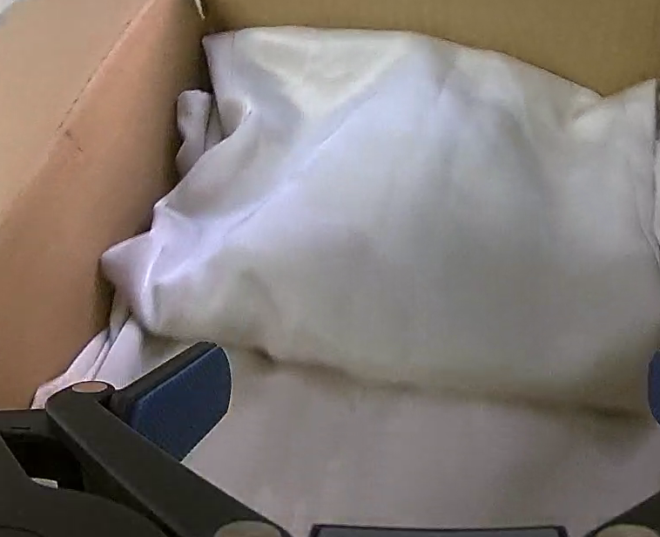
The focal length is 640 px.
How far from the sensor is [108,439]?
0.266ft

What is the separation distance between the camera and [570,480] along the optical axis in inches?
8.40

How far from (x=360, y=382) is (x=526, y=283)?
0.248 feet

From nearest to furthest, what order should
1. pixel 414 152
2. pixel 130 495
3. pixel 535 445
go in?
pixel 130 495
pixel 535 445
pixel 414 152

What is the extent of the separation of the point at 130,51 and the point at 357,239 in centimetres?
13.3

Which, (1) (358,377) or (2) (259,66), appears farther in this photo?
(2) (259,66)

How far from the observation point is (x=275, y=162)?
0.995 feet

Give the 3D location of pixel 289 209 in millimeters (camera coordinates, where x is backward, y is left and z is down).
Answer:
(-281, 18, -25)

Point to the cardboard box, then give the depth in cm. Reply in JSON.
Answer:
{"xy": [22, 168], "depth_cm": 23.8}

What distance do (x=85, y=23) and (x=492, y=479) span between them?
27.3 cm

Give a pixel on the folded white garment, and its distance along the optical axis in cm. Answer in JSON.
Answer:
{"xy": [405, 203], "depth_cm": 26.8}

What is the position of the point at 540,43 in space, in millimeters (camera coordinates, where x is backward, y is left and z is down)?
(-303, -104, -113)

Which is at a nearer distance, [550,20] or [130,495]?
[130,495]

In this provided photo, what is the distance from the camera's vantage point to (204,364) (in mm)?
130

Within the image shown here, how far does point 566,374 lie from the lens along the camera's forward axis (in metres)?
0.226

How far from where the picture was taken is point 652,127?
0.279m

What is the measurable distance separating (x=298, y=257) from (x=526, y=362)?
9.9cm

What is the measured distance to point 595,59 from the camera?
299 mm

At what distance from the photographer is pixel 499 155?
0.273m
